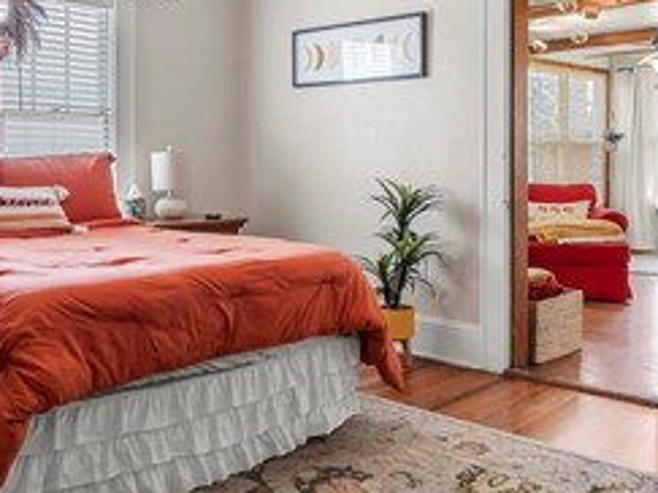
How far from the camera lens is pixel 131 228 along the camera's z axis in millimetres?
4089

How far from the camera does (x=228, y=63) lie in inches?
221

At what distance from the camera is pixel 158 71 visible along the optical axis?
5193 millimetres

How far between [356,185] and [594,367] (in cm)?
173

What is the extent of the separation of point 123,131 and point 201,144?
0.63 meters

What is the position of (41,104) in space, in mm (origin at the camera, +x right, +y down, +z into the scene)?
(-1707, -857, 4655)

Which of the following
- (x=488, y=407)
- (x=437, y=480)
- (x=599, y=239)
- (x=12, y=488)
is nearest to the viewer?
(x=12, y=488)

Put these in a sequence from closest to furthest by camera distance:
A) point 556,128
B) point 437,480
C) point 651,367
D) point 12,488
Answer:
point 12,488
point 437,480
point 651,367
point 556,128

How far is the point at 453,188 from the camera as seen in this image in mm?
4542

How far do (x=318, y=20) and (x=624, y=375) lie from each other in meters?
2.81

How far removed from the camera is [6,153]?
4.53 metres

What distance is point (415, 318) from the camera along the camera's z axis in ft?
15.3

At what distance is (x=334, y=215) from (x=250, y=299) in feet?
8.08

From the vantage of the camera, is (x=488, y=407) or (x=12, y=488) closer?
(x=12, y=488)

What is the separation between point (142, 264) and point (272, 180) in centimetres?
283

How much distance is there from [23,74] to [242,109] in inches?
65.2

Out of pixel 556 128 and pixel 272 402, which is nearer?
pixel 272 402

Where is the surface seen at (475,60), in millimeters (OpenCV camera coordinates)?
(807, -1040, 4354)

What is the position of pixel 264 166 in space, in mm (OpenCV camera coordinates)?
(-465, -587, 5646)

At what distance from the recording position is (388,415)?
3648mm

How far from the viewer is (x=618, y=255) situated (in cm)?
655

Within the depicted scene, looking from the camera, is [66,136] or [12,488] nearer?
[12,488]

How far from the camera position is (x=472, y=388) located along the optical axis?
4137mm
